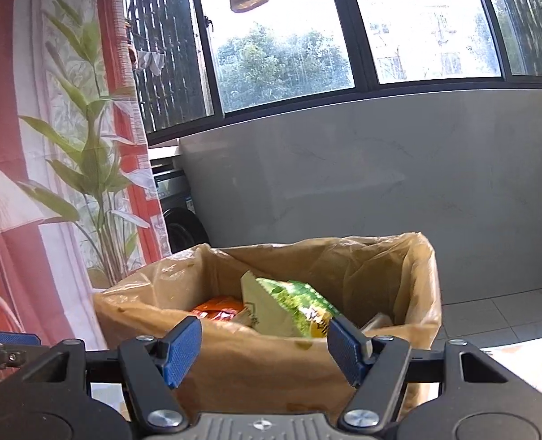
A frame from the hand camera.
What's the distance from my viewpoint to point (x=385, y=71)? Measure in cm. 141.0
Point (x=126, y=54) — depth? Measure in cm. 79.7
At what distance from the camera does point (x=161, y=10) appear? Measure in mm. 1600
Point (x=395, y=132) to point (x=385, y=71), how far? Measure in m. 0.338
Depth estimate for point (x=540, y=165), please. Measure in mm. 1172
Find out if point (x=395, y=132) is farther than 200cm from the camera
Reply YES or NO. NO
